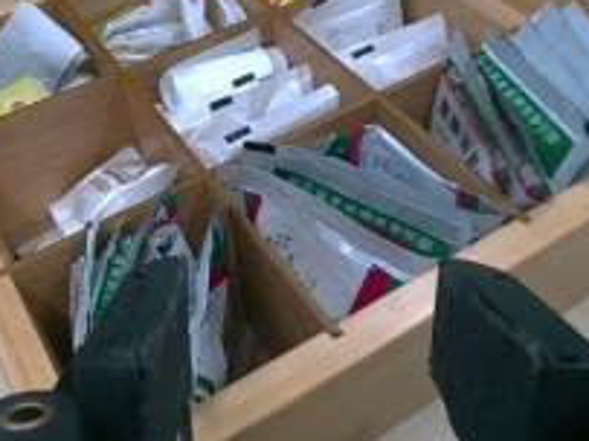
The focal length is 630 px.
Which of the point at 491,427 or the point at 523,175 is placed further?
the point at 523,175

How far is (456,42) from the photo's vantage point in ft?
0.744

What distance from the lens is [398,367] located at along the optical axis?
0.601 feet

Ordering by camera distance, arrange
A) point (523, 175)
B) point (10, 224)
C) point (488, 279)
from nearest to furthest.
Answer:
point (488, 279), point (523, 175), point (10, 224)

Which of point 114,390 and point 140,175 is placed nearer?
point 114,390

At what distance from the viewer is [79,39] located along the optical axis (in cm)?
27.0

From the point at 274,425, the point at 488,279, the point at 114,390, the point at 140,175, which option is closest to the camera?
the point at 114,390

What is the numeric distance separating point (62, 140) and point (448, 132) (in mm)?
148

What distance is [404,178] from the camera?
8.49 inches

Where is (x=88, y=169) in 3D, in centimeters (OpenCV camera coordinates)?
(-8.7, -2.1, 26.2)

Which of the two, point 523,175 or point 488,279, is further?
point 523,175

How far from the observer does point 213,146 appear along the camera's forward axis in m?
0.225

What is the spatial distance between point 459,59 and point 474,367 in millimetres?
159

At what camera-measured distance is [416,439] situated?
0.223 meters

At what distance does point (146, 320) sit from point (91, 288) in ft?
0.329

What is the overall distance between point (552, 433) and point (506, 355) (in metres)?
0.010

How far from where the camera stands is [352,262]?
0.191 meters

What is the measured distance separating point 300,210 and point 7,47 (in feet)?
0.494

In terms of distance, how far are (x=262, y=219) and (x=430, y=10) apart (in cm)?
14.1

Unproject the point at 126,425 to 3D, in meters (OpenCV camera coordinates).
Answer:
(-0.019, 0.024, 0.070)

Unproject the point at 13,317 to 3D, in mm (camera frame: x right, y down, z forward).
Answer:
(-78, 27, 169)

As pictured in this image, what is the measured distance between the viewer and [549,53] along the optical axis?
0.225 metres

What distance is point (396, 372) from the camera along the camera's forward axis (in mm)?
185
